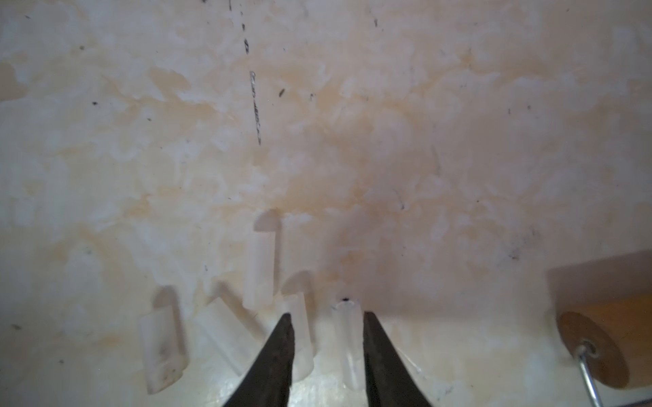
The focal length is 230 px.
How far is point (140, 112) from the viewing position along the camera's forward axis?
0.14 metres

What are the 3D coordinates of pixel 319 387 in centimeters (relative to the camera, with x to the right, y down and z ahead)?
(-0.5, 9.4, 12.3)

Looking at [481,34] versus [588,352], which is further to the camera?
[481,34]

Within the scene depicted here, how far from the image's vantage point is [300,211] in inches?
5.12

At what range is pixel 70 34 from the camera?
0.15 m

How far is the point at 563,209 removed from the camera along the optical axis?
0.12m

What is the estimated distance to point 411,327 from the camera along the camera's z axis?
12.2cm

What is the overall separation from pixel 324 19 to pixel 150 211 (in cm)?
15.0

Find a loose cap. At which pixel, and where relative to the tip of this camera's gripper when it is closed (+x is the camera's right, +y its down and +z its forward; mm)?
(347,342), offset (10, 21, 28)

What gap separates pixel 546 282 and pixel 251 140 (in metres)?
0.18

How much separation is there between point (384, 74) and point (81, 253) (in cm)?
20.5

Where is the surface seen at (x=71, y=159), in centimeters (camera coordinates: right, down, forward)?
(-15.7, -2.3, 13.9)

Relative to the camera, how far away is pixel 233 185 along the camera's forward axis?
5.24 inches

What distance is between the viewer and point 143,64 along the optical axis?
142mm

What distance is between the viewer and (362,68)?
13.5cm

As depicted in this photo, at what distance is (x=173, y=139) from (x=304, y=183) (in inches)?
3.30

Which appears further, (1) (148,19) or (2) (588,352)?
(1) (148,19)
